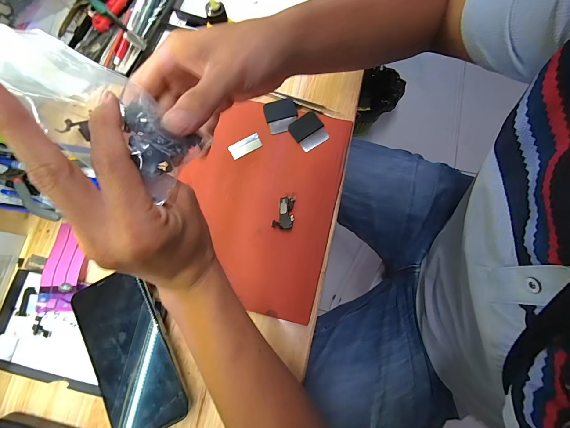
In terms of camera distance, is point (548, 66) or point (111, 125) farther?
point (548, 66)

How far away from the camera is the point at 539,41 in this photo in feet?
0.82

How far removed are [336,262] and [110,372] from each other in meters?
0.82

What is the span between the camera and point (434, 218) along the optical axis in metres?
0.46

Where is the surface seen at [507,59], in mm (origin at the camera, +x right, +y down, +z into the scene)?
(209, -145, 272)

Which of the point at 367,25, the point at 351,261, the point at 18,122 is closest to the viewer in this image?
the point at 18,122

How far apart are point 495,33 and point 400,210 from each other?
0.865ft

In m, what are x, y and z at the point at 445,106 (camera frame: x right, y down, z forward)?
(0.581, -0.388, 1.051)

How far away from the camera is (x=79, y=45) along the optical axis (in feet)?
1.28

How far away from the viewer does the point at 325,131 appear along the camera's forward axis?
1.179 feet

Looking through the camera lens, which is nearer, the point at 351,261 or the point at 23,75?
the point at 23,75

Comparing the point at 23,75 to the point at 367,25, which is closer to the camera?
the point at 23,75

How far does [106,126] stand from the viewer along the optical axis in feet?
0.52

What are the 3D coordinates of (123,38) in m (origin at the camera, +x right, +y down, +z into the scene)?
(-0.216, -0.233, 0.387)

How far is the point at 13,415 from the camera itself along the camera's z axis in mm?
306

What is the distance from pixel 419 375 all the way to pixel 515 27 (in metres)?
0.43

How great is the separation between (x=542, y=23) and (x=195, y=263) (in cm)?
34.1

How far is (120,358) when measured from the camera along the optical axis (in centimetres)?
29.4

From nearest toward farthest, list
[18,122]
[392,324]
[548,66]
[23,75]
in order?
[18,122]
[23,75]
[548,66]
[392,324]

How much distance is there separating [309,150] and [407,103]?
895 millimetres

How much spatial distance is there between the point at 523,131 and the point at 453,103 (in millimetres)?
956

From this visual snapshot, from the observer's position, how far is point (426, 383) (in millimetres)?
415

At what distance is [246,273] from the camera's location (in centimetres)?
32.6
